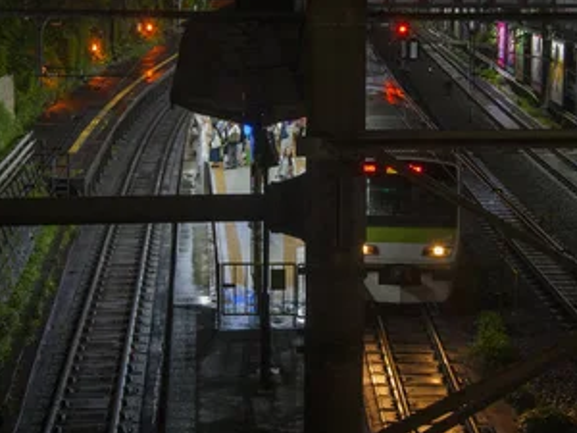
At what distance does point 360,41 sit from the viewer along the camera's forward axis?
12.1 ft

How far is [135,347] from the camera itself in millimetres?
16010

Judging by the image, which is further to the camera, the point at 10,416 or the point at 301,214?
the point at 10,416

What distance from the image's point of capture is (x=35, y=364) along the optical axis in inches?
596

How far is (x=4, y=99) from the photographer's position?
29.3m

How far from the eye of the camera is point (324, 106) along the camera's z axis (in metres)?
3.72

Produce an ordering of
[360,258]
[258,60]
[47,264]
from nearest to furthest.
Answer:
1. [360,258]
2. [258,60]
3. [47,264]

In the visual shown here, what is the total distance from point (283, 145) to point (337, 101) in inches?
758

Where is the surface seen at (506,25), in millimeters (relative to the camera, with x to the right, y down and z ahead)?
(7805, -6803, 43953)

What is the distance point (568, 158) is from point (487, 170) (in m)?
2.24

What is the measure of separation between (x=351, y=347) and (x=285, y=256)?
1471 cm

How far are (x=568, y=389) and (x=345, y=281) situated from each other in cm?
990

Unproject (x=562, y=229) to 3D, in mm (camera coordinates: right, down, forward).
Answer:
(4762, 233, 21507)

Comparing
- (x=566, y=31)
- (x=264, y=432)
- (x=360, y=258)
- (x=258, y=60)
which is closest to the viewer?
(x=360, y=258)

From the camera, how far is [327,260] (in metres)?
3.78

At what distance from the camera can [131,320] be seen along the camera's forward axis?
16844 millimetres

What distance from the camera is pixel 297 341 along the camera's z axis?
45.2ft

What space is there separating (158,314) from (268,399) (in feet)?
21.5

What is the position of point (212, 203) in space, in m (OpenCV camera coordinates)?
(-0.24, -0.04, 3.92)

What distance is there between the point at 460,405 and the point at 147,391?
10654 millimetres

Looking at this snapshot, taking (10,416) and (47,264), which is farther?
(47,264)

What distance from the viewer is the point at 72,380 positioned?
14.6 metres

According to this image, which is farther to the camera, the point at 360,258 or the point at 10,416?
the point at 10,416
